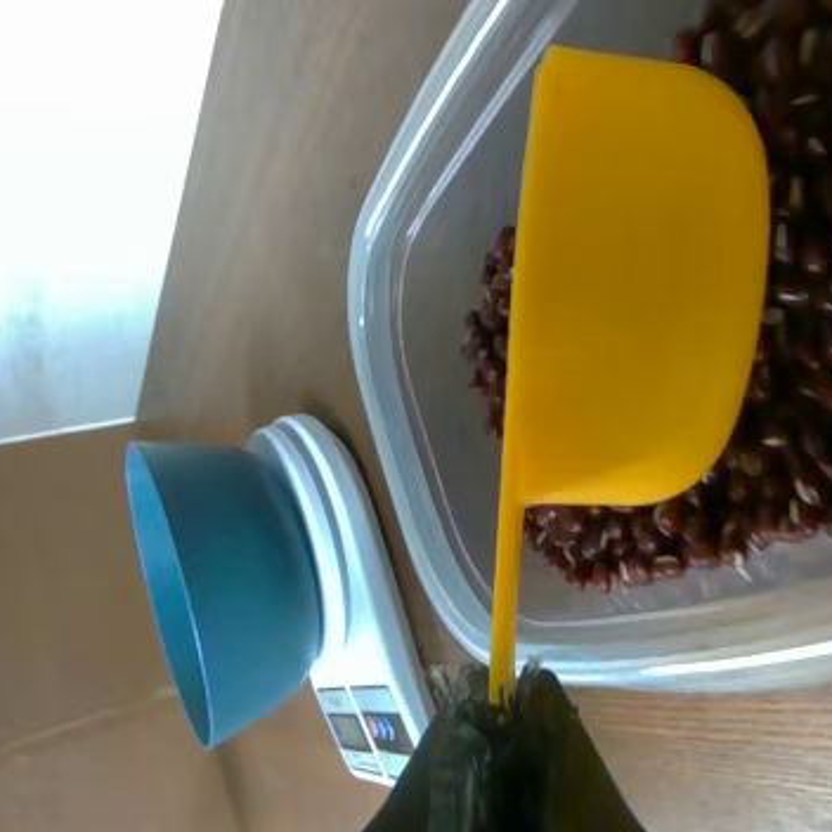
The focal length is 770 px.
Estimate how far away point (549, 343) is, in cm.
9.5
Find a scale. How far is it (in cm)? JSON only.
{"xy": [365, 674], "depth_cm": 41.2}
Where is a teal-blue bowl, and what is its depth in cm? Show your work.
Location: (223, 540)
Endpoints: (198, 446), (265, 712)
Size in the image = √((265 − 198)² + (712 − 446)²) = 274 px
Physical size ≈ 14.0 cm
Depth = focal length × physical size / size in the image = 770 × 14.0 / 274 = 39.3 cm
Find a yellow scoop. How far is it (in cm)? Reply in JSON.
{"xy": [644, 192], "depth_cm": 9.7}
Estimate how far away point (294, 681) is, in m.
0.403
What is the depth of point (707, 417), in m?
0.102
